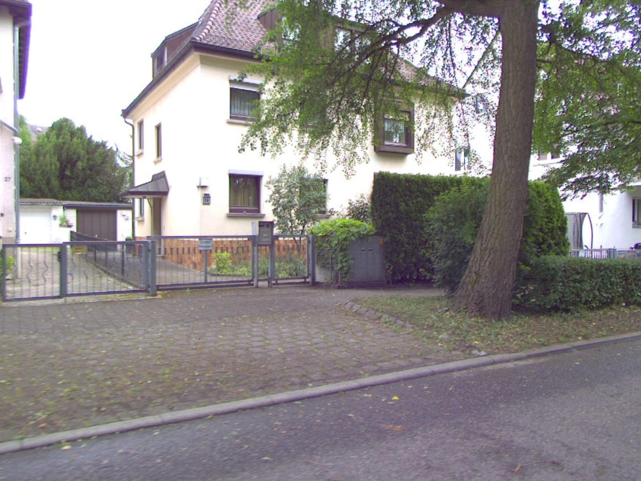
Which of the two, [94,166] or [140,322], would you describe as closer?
[140,322]

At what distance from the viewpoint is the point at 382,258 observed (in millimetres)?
12311

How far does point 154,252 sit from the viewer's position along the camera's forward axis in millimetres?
10161

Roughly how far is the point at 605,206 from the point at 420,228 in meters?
14.2

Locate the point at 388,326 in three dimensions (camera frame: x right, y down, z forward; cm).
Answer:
(95, 117, 710)

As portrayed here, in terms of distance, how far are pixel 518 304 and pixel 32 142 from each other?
35.4 metres

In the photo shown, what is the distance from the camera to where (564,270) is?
27.3ft

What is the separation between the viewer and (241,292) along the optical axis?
10.1 meters

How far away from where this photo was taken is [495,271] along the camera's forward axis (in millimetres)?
7347

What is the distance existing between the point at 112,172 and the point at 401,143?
26847 mm

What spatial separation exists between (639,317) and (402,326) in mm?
4685

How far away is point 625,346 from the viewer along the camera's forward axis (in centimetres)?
706

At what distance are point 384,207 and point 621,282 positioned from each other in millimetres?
5043

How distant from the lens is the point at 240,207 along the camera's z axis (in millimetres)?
15626

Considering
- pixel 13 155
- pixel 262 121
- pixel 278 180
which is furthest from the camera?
pixel 278 180

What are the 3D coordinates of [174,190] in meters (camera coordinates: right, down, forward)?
(-5.05, -1.66, 16.72)

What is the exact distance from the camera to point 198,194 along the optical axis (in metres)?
14.8

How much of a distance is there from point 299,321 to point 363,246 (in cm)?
500

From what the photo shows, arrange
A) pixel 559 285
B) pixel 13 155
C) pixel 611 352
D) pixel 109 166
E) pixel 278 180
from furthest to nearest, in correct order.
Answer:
1. pixel 109 166
2. pixel 278 180
3. pixel 13 155
4. pixel 559 285
5. pixel 611 352

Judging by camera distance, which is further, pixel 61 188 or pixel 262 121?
pixel 61 188

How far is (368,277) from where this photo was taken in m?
12.2

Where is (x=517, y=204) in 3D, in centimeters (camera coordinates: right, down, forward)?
(283, -50, 736)

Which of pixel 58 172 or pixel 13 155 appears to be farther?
pixel 58 172
